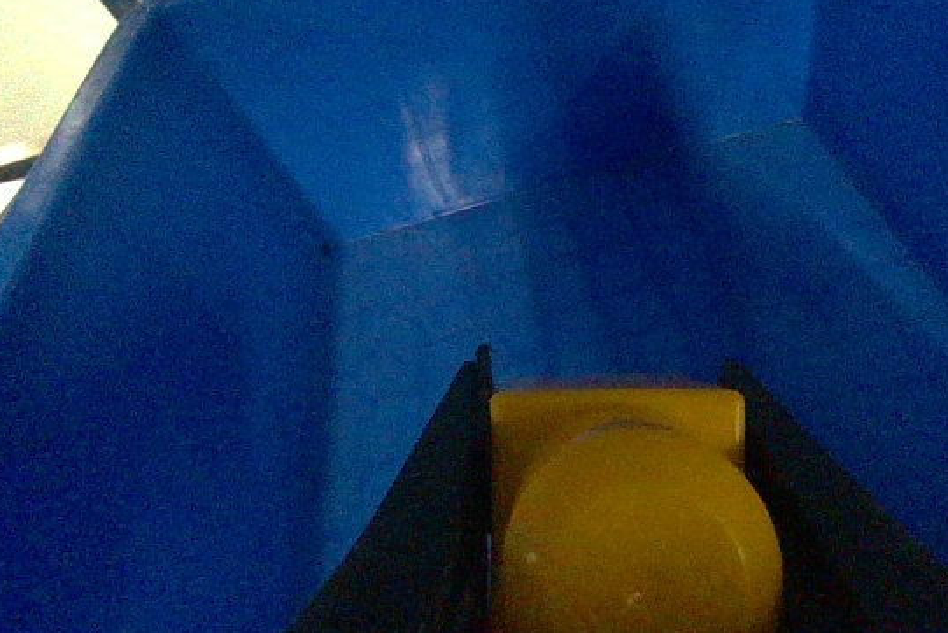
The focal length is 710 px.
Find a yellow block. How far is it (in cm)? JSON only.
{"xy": [635, 533], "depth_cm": 6.8}
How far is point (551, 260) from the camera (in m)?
0.395
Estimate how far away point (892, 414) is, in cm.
29.1
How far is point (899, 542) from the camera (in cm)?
6.5
